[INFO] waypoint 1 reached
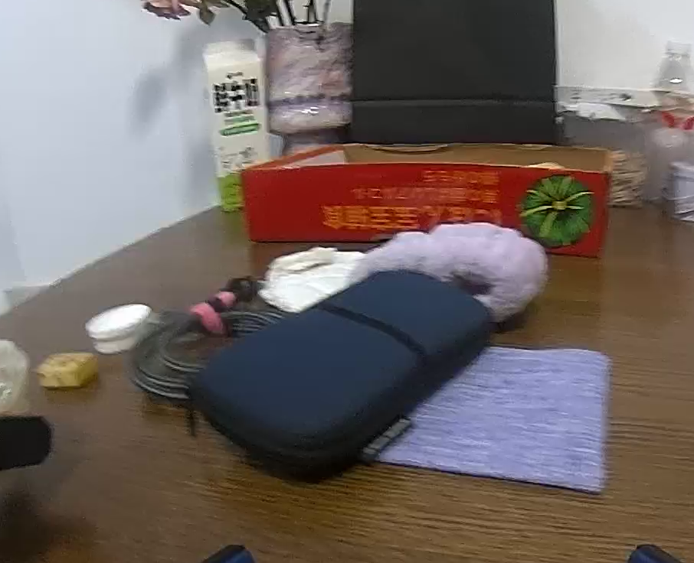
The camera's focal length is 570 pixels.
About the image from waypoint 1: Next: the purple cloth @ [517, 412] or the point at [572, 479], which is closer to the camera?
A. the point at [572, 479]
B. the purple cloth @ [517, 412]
A.
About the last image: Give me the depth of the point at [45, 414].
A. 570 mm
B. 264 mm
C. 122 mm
B.
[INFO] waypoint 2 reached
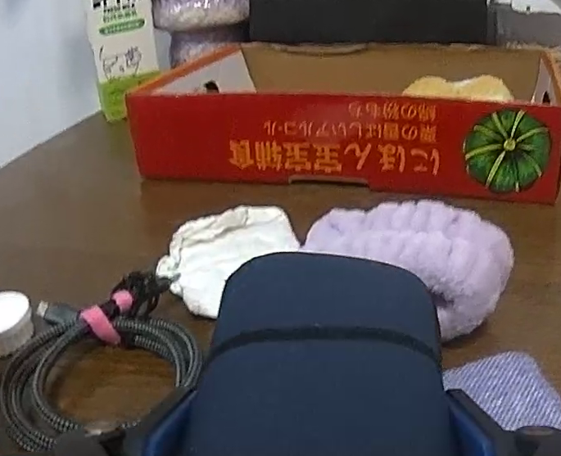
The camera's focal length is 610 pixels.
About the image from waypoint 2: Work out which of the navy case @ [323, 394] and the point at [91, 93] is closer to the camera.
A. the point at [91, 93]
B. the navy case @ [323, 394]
B.
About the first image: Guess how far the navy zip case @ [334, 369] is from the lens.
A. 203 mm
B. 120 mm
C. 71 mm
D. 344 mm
A.
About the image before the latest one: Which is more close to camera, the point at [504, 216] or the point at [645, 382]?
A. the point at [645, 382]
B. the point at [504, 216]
A.
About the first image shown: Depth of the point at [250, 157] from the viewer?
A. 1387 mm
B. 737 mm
B.
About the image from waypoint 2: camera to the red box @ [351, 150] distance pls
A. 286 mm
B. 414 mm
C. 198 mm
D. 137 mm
B.
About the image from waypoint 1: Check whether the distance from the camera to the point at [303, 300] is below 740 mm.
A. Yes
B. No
A.
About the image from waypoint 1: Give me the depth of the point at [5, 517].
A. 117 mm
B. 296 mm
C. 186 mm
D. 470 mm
C.
